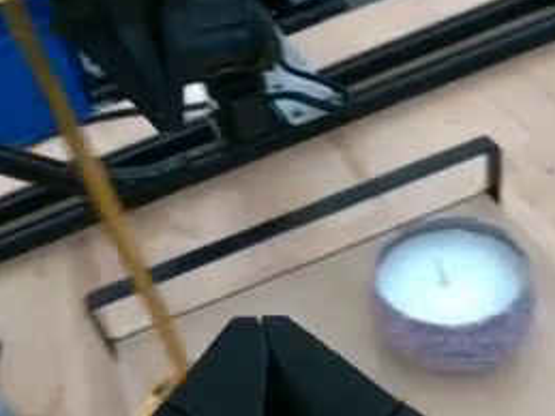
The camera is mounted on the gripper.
At what distance from the camera does the spot at pixel (110, 161) appear?
The camera is 66 centimetres from the spot at pixel (110, 161).
Find the depth of the spot at pixel (125, 93).
Maybe 34 centimetres.
So how far is the spot at pixel (485, 408) from the spot at pixel (181, 357)?
Looks like 12 centimetres.
i need the depth for the spot at pixel (369, 213)
Approximately 33 centimetres.
Which is further off, the spot at pixel (234, 281) or the spot at pixel (121, 200)?
The spot at pixel (121, 200), it's more distant.
How far off is the spot at pixel (181, 357) from whoever took this picture?
24 centimetres, roughly.
